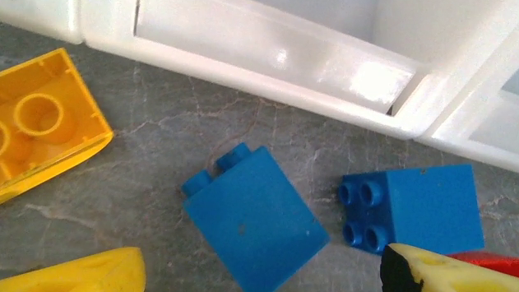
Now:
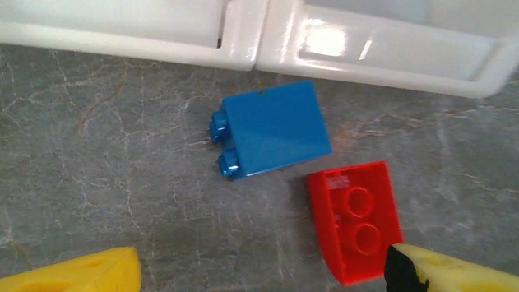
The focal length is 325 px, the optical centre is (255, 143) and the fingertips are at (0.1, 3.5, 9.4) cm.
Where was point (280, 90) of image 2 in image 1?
[442, 172]
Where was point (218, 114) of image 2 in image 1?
[374, 186]
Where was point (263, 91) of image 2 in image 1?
[426, 169]
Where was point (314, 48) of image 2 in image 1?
[488, 133]
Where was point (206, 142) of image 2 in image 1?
[330, 200]
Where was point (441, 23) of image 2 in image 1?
out of view
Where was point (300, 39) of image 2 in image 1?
[479, 124]
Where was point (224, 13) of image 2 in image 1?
[414, 83]
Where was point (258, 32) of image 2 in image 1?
[442, 109]
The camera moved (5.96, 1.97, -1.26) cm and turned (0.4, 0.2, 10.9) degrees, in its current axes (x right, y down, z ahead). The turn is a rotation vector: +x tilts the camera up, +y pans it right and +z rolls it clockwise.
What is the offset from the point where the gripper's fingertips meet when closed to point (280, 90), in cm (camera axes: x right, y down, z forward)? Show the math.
In image 1: (442, 172)
Lens distortion: small
With the camera's turn undone = (442, 172) rotated by (-0.4, -0.2, -10.9) degrees = (443, 138)
Shift in x = 443 - 280 = 163 px
Pixels from centre = 443 - 255 = 188 px
Depth = (focal length * move right - pixels from centre * move ahead) / shift = (325 * 5.96 - 188 * (-1.26)) / 163 = (1937 - (-236.88)) / 163 = 2173.88 / 163 = 13.3 cm
Right of the camera = (x - centre x) * depth / focal length = (280 - 255) * 13.3 / 325 = 1.0 cm
Down from the camera = (y - centre y) * depth / focal length = (90 - 143) * 13.3 / 325 = -2.2 cm
Offset = (right, down, depth) - fingertips = (1.0, -2.2, 13.3) - (0.1, 3.5, 9.4) = (0.9, -5.7, 3.9) cm
Is that point where the fingertips would close? no
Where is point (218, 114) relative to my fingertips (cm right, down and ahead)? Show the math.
In image 1: (374, 186)
Lens distortion: small
With the camera's turn undone = (374, 186) rotated by (-0.4, -0.2, -10.9) degrees = (379, 165)
Shift in x = 379 - 218 = 161 px
Pixels from centre = 379 - 255 = 124 px
Depth = (focal length * move right - pixels from centre * move ahead) / shift = (325 * 5.96 - 124 * (-1.26)) / 161 = (1937 - (-156.24)) / 161 = 2093.24 / 161 = 13.0 cm
Right of the camera = (x - centre x) * depth / focal length = (218 - 255) * 13.0 / 325 = -1.5 cm
Down from the camera = (y - centre y) * depth / focal length = (114 - 143) * 13.0 / 325 = -1.2 cm
Offset = (right, down, depth) - fingertips = (-1.5, -1.2, 13.0) - (0.1, 3.5, 9.4) = (-1.6, -4.7, 3.6) cm
Is that point where the fingertips would close? no
